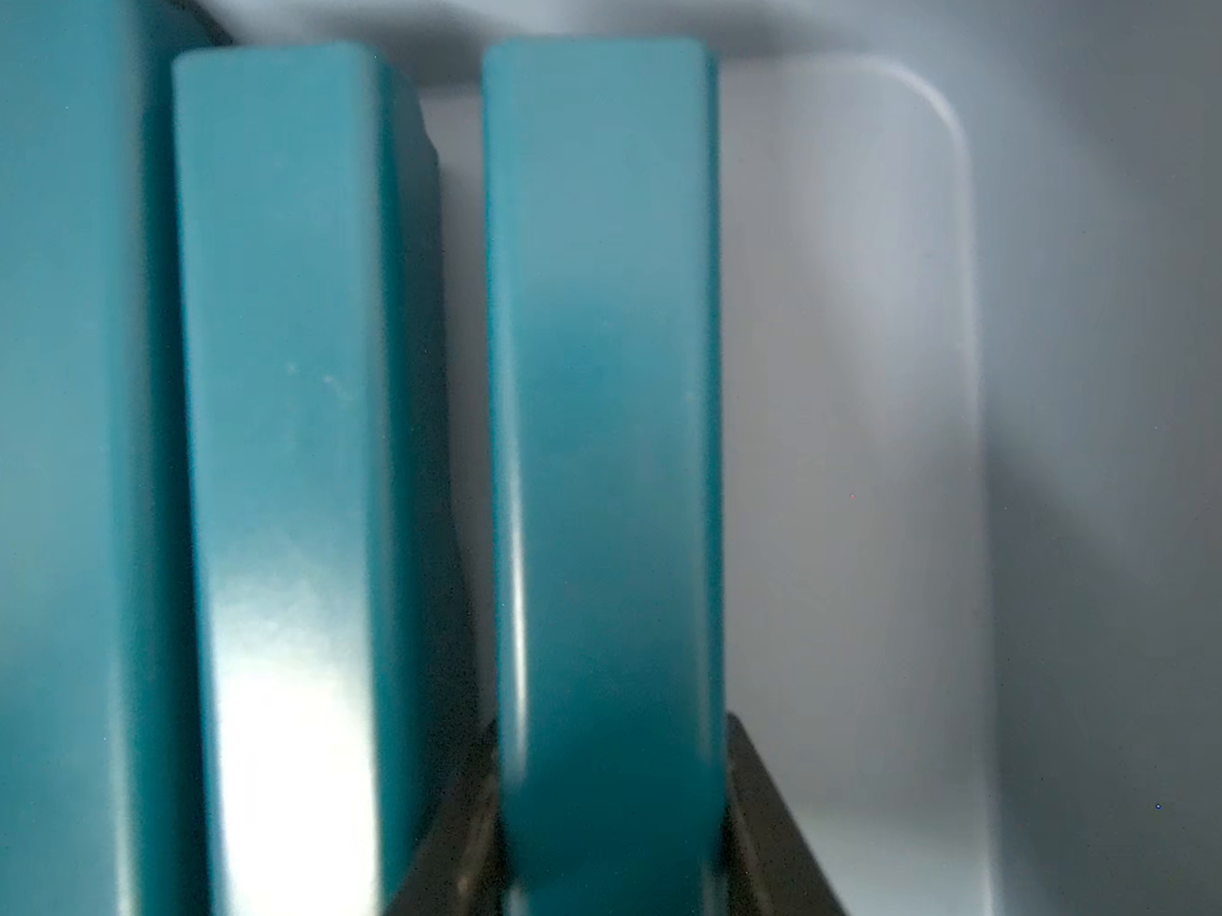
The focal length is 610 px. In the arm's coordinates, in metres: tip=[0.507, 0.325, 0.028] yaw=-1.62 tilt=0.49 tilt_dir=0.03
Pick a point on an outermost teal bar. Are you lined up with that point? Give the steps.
Outermost teal bar: pixel (601, 342)
Where the gripper would land: (634, 761)
Gap right in the image ≈ -0.003 m
Gap up in the image ≈ 0.057 m
Image right, in the arm's axes = (cos(yaw), sin(yaw)) = (cos(-1.62), sin(-1.62)) = (-0.049, -0.999)
Image up, in the arm's axes = (-sin(yaw), cos(yaw)) = (0.999, -0.049)
Move = gap right * image right + gap up * image up = -0.003 * (-0.049, -0.999) + 0.057 * (0.999, -0.049) = (0.057, 0.000) m
Target = tip + move = (0.507, 0.325) + (0.057, 0.000) = (0.564, 0.325) m
Distance to move = sqrt(0.057^2 + 0.000^2) = 0.057 m
Lined up (within 0.02 m)? 0.057 >= 0.02, so no
